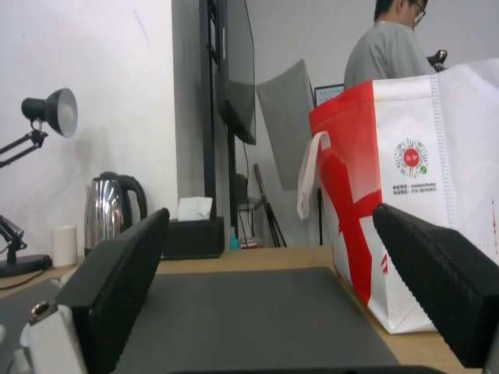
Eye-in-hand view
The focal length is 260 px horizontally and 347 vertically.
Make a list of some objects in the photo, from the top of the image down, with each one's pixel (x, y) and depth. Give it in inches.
- wall-mounted television: [235, 78], 39.8 in
- black desk lamp: [60, 110], 30.7 in
- red and white bag: [427, 148], 14.4 in
- silver electric kettle: [108, 213], 33.2 in
- black tissue box: [200, 239], 33.0 in
- black tripod: [279, 240], 130.6 in
- white cup: [64, 245], 31.8 in
- dark gray mat: [304, 318], 16.8 in

